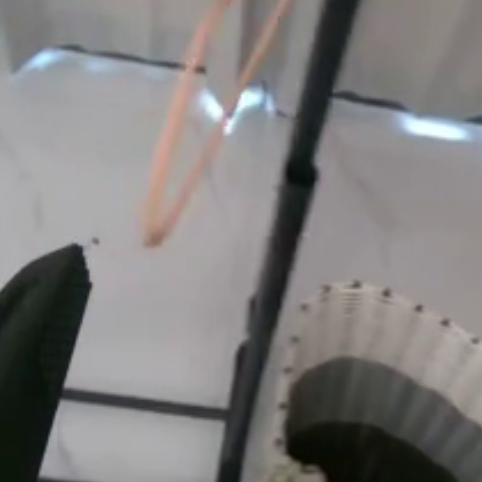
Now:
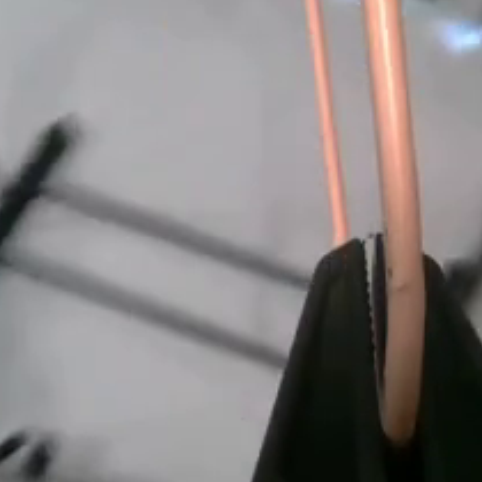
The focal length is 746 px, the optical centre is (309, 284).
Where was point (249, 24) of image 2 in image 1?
out of view
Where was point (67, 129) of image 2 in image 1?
out of view
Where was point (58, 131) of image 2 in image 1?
out of view
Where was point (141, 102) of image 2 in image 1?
out of view
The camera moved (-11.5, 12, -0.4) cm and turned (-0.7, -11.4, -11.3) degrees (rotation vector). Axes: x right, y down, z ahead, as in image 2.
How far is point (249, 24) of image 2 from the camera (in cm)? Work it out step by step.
In image 1: out of view, so can't triangulate
Estimated depth ≈ 146.8 cm
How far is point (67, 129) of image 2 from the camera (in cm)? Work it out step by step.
In image 1: out of view, so can't triangulate
Estimated depth ≈ 129.3 cm
